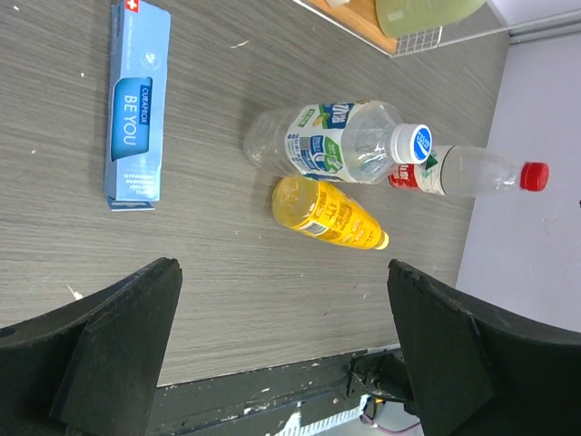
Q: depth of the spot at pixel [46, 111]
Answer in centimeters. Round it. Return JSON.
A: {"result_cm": 28}
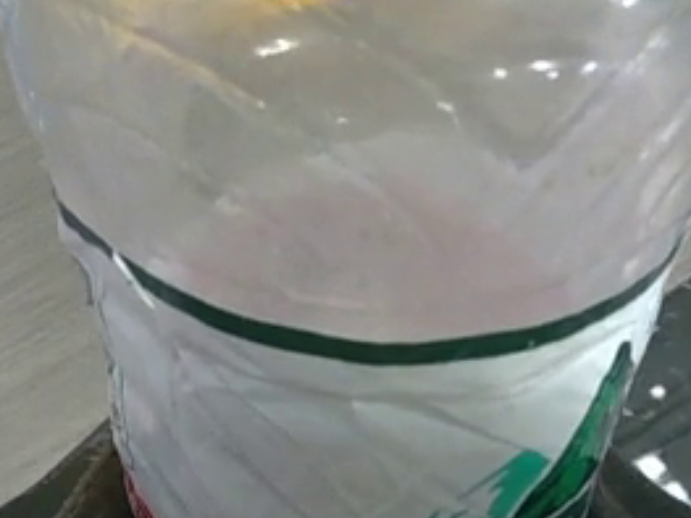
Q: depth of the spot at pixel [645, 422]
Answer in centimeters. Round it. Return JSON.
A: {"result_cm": 46}
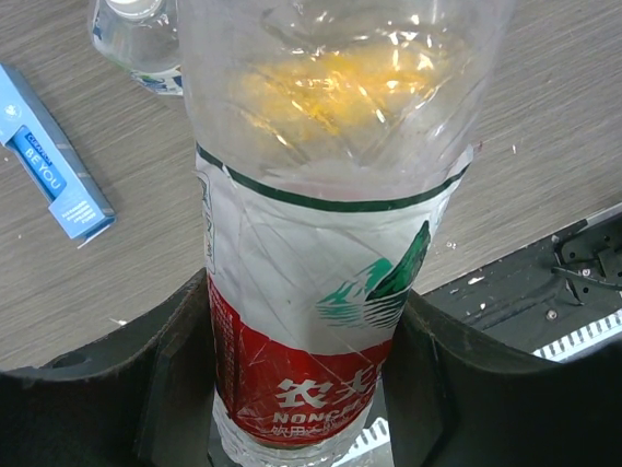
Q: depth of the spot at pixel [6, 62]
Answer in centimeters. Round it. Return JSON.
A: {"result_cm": 39}
